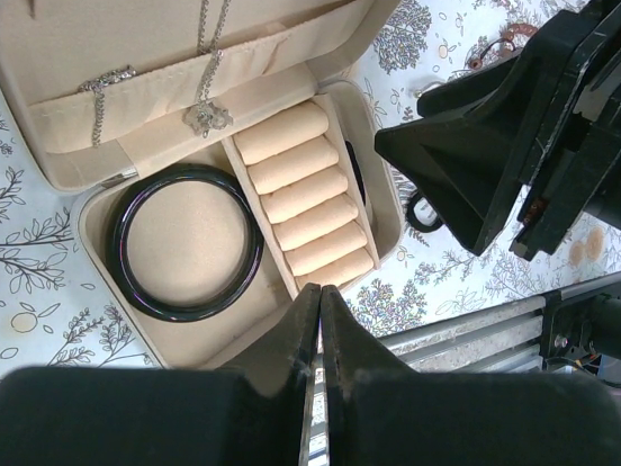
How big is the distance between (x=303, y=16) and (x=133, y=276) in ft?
0.441

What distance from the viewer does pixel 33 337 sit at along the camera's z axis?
189 mm

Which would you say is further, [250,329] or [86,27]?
[250,329]

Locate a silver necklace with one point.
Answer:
(205, 111)

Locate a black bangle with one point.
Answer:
(183, 259)

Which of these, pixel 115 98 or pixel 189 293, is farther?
pixel 189 293

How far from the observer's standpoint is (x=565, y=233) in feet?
0.509

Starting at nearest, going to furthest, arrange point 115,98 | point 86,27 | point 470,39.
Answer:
point 86,27 < point 115,98 < point 470,39

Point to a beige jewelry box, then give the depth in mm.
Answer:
[30,32], 112 mm

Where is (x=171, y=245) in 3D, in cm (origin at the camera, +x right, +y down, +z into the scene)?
(-6.7, 0.6, 21.2)

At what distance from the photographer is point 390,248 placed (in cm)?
26.3

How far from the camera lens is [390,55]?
0.275 meters

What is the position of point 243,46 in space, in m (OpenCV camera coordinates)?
(-0.025, -0.068, 0.162)

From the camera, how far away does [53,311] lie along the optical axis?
0.629ft

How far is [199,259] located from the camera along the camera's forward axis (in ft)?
0.723

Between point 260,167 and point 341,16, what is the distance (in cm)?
7.6

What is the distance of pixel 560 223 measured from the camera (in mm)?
152

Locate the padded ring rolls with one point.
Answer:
(300, 208)

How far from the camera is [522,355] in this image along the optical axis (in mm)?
412

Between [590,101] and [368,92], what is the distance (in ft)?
0.550

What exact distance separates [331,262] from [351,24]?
4.68 inches
